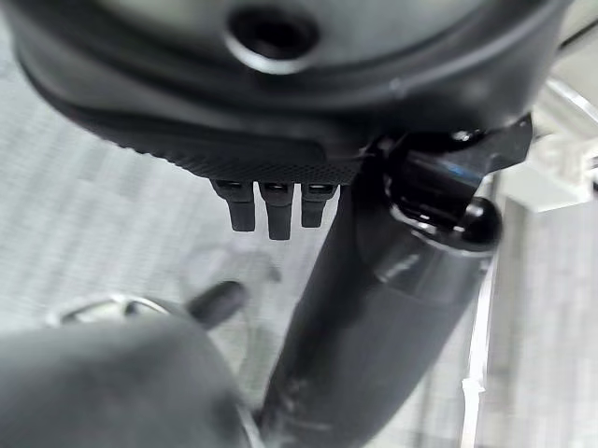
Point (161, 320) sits 5in from the camera.
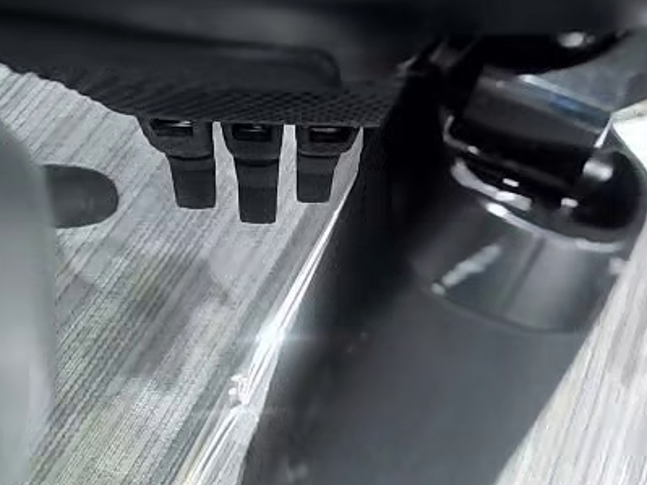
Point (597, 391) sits 48in from the camera.
